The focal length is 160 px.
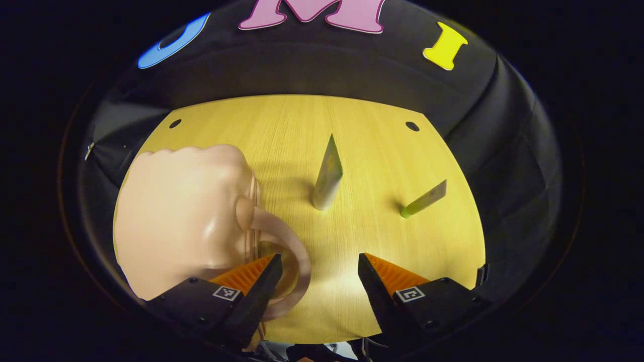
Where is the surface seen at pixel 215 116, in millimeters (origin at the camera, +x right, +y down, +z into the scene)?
(-337, -243, 391)

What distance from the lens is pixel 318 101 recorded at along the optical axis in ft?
1.55

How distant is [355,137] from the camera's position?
0.40m

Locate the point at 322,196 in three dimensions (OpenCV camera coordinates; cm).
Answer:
(0.2, 2.1, 23.4)

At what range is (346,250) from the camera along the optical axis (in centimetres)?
24.9

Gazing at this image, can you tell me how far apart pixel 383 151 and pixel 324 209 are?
9.26 inches

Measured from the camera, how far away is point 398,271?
98 millimetres

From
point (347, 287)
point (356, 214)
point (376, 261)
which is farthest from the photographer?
point (356, 214)

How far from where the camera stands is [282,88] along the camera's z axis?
450 mm

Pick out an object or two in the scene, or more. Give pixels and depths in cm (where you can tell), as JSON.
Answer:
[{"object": "wooden table", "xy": [302, 125], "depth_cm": 39.5}, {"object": "pale pink suitcase", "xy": [181, 216]}]

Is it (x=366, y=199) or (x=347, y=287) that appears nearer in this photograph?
(x=347, y=287)

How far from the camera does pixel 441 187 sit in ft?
0.65

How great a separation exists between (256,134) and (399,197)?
37.5 centimetres

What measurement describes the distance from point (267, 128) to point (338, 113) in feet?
0.72

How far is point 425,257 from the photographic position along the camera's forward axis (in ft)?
0.80

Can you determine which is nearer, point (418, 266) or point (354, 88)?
point (418, 266)

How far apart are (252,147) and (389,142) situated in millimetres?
354

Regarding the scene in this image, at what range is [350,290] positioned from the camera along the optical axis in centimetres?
20.9
